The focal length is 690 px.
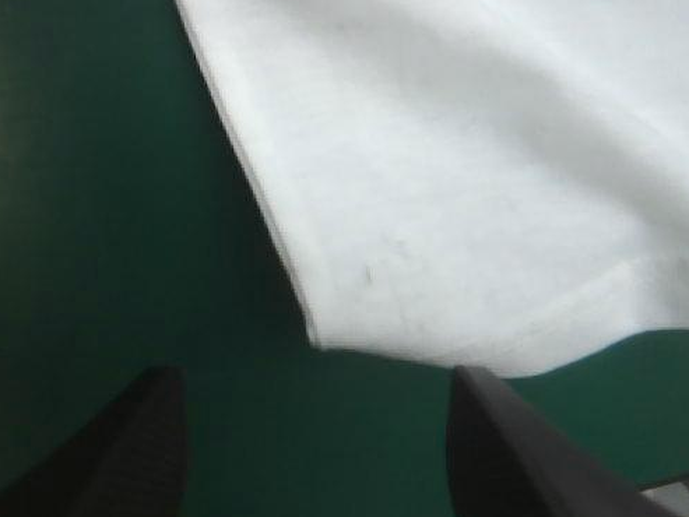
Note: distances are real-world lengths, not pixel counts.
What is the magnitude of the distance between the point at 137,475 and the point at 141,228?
0.209ft

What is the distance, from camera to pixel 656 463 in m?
0.193

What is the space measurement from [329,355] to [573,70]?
0.082 metres

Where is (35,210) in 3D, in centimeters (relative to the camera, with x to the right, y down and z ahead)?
(-6.3, -1.0, 13.8)

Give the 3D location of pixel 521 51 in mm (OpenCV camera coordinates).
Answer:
(35, -41, 138)

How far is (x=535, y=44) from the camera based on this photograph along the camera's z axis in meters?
0.139

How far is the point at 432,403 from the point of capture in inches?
6.78

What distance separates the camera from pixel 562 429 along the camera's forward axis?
0.182m

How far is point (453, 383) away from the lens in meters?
0.115

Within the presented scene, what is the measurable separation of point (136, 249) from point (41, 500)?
0.246 feet

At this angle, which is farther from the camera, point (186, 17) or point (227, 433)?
point (227, 433)

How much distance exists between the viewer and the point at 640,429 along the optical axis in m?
0.186

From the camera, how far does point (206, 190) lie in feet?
0.466

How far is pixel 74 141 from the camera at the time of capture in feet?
0.439

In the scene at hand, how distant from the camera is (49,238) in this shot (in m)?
0.141

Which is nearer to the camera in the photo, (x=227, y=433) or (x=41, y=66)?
(x=41, y=66)

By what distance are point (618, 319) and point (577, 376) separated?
19 millimetres

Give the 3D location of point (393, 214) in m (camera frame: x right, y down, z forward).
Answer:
(0.010, -0.009, 0.148)

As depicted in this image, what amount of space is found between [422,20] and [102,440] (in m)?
0.094

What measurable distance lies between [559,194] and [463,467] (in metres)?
0.070
